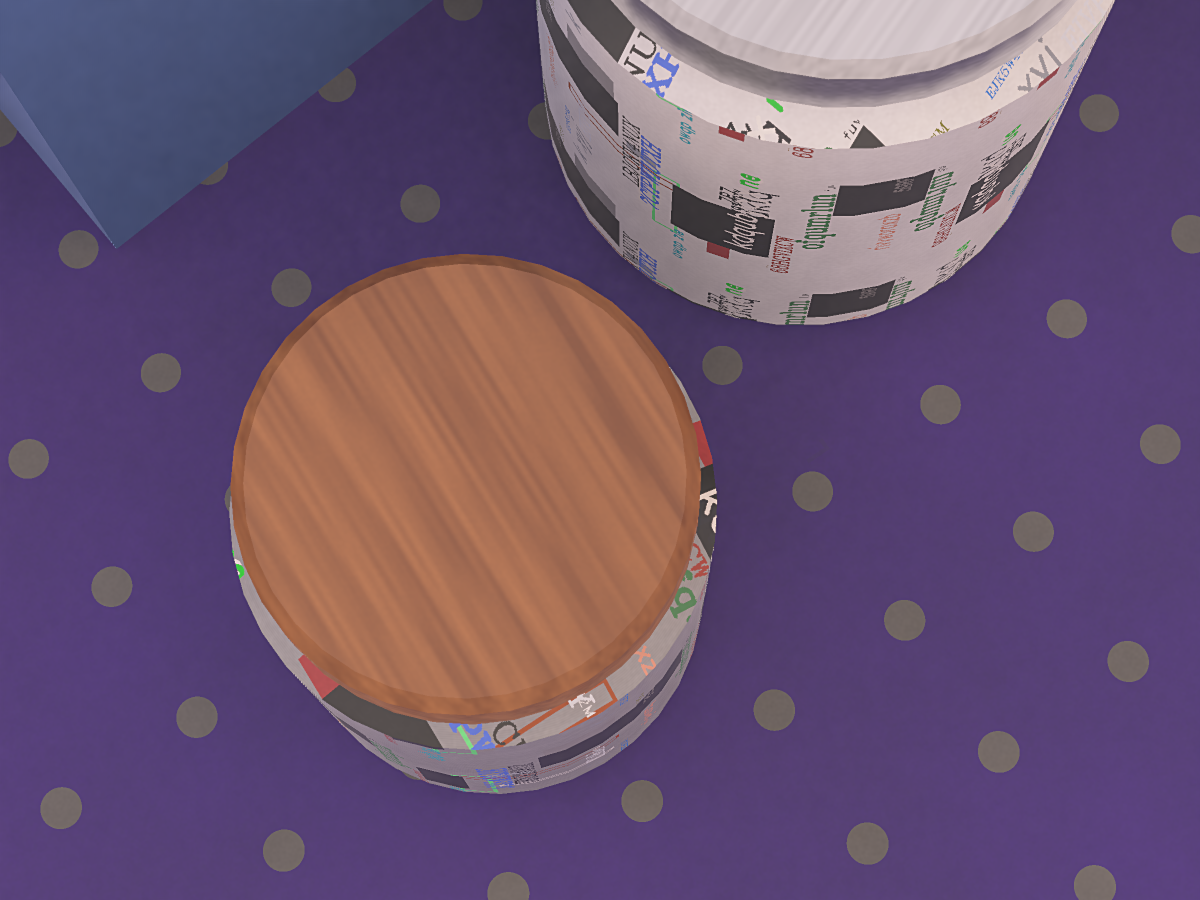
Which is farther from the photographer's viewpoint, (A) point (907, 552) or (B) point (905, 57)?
(A) point (907, 552)

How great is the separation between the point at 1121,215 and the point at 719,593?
98 millimetres

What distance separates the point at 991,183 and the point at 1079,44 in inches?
1.71

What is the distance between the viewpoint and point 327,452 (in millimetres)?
361

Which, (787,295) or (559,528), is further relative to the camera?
(787,295)

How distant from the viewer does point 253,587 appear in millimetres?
376

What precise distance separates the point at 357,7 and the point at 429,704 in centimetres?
15.1

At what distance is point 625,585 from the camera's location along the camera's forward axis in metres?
0.36

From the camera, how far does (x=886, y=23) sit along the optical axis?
35.0cm

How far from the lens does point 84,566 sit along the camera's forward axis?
0.46 meters

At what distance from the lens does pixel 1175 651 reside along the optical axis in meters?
0.45

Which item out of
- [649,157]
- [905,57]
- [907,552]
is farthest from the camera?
[907,552]

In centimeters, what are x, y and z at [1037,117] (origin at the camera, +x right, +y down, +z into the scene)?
(6.4, -4.9, 39.1)

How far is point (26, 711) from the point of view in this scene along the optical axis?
0.45 metres

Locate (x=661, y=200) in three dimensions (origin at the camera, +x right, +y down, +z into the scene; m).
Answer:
(0.010, -0.039, 0.414)

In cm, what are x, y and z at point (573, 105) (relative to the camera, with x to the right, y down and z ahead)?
(-0.4, -5.3, 41.5)

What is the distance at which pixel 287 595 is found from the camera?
1.171 feet

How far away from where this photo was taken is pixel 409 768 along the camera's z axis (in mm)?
427

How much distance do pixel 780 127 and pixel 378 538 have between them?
0.258 ft

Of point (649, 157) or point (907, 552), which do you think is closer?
point (649, 157)

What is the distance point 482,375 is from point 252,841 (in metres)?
0.12

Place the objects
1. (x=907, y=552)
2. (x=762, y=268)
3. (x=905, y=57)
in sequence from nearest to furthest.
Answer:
(x=905, y=57) < (x=762, y=268) < (x=907, y=552)

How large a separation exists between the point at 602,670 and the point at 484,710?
0.02 m
